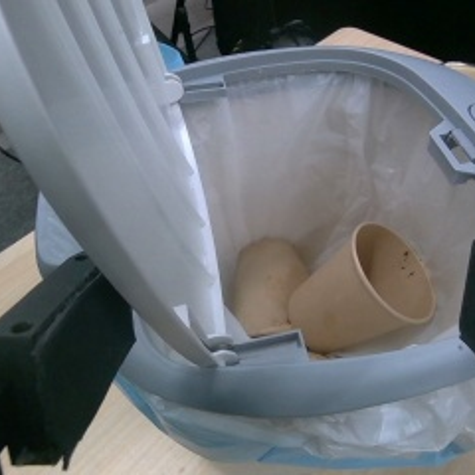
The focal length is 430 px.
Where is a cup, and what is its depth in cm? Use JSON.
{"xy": [365, 295], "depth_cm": 26.5}
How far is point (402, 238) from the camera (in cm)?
30.1
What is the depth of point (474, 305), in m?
0.092
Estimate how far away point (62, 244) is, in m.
0.152
